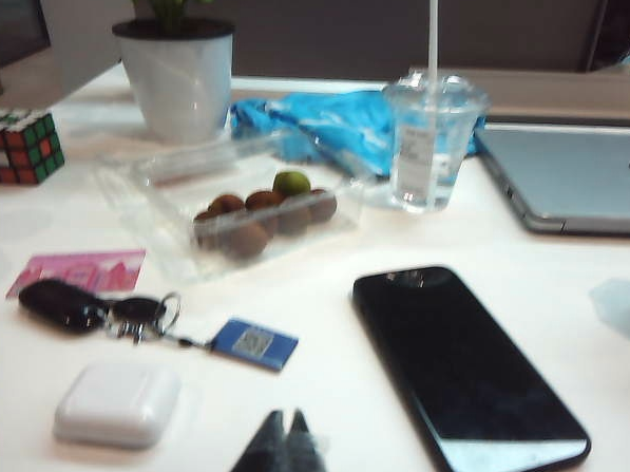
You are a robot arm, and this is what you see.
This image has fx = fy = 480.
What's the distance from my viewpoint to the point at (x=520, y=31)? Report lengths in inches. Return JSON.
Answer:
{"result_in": 28.7}
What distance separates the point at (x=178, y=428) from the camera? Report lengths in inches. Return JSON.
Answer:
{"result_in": 10.0}
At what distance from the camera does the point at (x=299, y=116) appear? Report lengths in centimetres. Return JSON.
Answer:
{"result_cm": 57.0}
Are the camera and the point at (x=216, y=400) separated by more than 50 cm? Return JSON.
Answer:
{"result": false}
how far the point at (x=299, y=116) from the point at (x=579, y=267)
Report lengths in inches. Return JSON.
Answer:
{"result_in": 13.5}
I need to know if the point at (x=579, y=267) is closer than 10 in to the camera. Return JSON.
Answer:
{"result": false}
